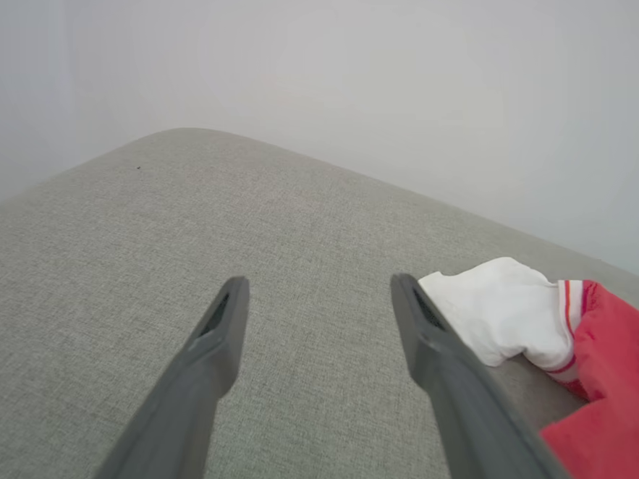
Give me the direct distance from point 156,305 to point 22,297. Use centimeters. Roughly 8.1 cm.
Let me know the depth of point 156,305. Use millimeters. Roughly 233 mm.
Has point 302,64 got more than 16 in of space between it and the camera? Yes.
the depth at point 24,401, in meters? Roughly 0.179 m.
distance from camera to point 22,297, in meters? Roughly 0.218 m.
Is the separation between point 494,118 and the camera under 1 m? Yes.
